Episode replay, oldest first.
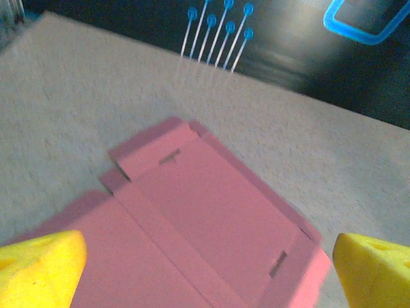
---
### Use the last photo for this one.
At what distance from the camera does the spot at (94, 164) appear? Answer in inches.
Around 12.3 inches.

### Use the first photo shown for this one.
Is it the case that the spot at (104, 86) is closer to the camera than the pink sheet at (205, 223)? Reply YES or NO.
NO

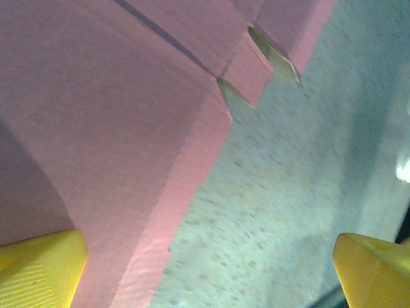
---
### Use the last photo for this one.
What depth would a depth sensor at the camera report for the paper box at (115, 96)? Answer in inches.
Somewhere near 3.5 inches.

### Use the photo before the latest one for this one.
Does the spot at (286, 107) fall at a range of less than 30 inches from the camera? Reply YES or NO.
YES

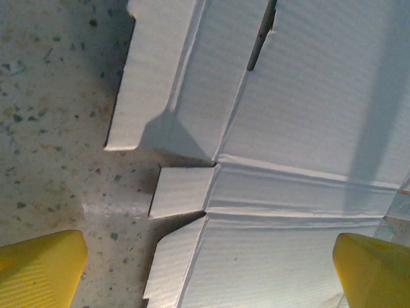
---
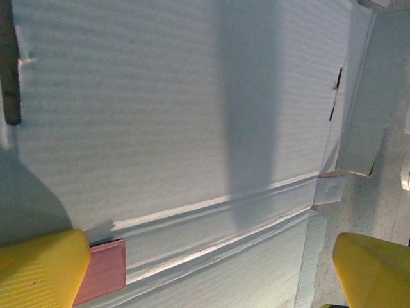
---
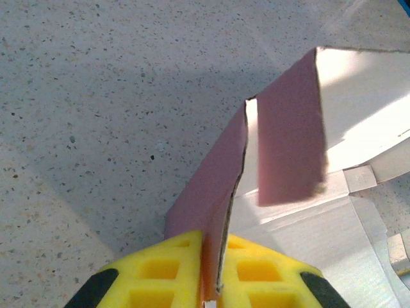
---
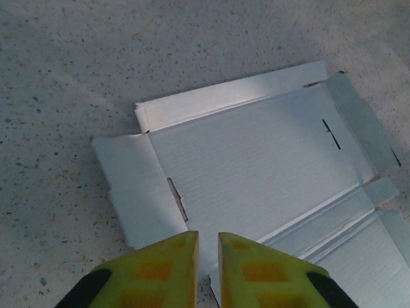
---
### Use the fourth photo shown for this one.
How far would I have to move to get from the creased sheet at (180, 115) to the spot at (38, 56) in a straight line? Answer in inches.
They're about 2.2 inches apart.

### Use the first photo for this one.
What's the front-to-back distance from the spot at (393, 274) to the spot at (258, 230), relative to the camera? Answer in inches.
10.4 inches, approximately.

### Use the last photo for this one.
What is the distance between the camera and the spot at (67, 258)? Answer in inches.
I'd estimate 6.9 inches.

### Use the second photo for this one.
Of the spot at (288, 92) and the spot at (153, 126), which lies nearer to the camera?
The spot at (153, 126) is nearer.

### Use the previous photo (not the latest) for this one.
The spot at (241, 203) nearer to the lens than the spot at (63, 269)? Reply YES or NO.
NO

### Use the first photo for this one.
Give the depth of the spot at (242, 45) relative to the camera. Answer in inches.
About 19.1 inches.

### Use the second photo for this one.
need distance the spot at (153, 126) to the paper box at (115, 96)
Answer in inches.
Somewhere around 0.8 inches.

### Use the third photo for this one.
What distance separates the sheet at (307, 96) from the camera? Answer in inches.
Around 5.3 inches.

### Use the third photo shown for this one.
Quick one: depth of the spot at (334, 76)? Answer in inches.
Somewhere near 5.4 inches.

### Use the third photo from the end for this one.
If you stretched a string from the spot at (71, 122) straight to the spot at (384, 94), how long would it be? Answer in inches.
Approximately 11.6 inches.

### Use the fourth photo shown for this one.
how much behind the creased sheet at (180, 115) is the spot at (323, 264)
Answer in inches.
Roughly 5.7 inches farther from the camera.

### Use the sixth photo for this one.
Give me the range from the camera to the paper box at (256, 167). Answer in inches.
Close to 9.6 inches.

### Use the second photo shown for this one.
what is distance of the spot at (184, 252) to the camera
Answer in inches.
I'd estimate 5.4 inches.

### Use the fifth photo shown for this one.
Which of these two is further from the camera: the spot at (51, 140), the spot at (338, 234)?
the spot at (338, 234)

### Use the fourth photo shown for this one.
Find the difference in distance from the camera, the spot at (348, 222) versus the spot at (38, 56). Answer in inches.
Depth difference is 7.9 inches.

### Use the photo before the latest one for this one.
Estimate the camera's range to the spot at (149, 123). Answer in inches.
Roughly 8.2 inches from the viewpoint.

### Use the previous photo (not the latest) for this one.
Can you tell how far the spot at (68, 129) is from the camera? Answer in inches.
Maybe 7.1 inches.

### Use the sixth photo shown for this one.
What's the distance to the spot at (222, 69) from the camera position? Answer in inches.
Maybe 10.8 inches.

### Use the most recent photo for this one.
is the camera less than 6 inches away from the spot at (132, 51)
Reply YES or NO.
NO

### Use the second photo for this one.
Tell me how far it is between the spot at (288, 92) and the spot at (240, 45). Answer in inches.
Straight line: 2.0 inches.

